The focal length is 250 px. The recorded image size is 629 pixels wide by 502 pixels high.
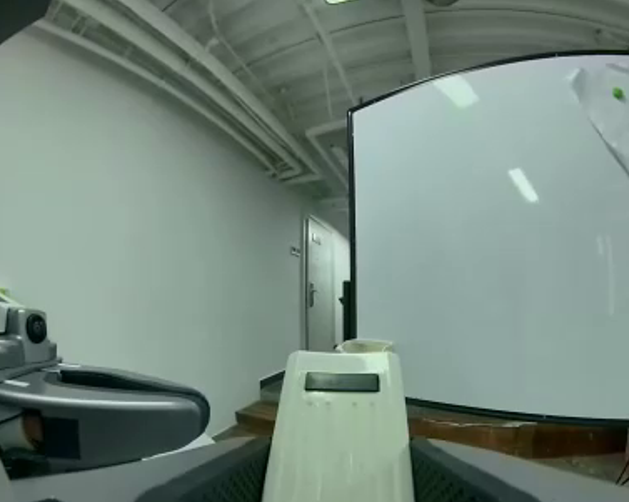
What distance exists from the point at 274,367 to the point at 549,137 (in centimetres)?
268.3

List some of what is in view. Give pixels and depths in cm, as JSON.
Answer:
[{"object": "cream whiteboard eraser", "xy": [334, 496], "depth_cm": 5.6}]

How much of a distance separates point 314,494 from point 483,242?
601mm

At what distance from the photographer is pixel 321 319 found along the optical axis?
3403mm

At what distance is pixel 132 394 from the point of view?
97 mm

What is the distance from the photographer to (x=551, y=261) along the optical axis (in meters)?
0.41

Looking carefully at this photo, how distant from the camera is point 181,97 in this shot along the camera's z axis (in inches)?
65.17

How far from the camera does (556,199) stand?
16.46 inches

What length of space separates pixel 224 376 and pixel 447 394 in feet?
6.21

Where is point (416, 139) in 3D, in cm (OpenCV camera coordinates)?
(27.0, -31.7, 66.5)

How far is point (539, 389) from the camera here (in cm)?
35.8

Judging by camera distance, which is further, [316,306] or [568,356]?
[316,306]

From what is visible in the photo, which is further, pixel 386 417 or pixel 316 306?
pixel 316 306

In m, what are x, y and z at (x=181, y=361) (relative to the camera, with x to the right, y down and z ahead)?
(-0.957, 0.726, 1.570)

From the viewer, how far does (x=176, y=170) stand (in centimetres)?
176.1

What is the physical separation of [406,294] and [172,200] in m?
1.72

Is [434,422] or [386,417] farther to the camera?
[434,422]

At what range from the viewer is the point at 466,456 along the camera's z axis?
2.12 inches
